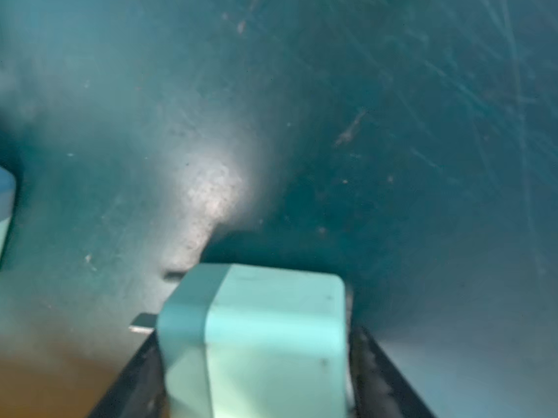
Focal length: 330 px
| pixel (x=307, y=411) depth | 8.1 cm |
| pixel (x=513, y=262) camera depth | 9.2 cm |
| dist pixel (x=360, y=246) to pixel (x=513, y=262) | 3.8 cm |
